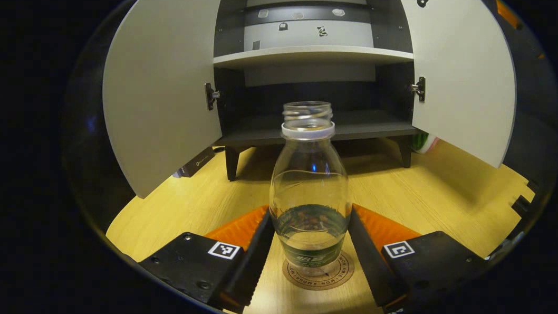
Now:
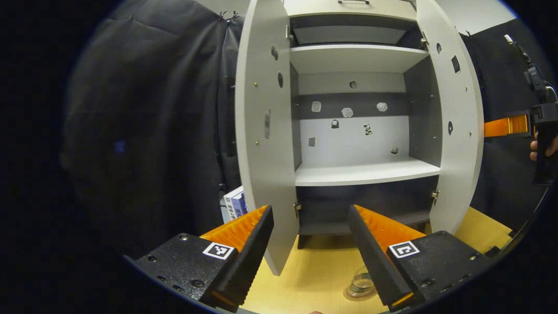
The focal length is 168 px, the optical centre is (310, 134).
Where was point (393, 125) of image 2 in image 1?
[352, 29]
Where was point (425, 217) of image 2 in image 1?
[407, 126]
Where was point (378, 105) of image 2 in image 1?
[334, 11]
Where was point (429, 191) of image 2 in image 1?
[406, 90]
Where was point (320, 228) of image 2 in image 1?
[250, 134]
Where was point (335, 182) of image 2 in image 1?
[263, 53]
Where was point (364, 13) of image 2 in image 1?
out of view
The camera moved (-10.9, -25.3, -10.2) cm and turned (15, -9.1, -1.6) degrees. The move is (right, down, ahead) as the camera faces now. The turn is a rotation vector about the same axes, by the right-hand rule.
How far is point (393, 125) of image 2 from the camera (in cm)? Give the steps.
Same point in image 1: (352, 29)
Lens distortion: too large to triangulate
Depth by eye: about 69.7 cm
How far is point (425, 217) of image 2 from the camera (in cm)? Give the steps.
Same point in image 1: (407, 126)
Lens distortion: too large to triangulate
Depth by eye: about 41.7 cm
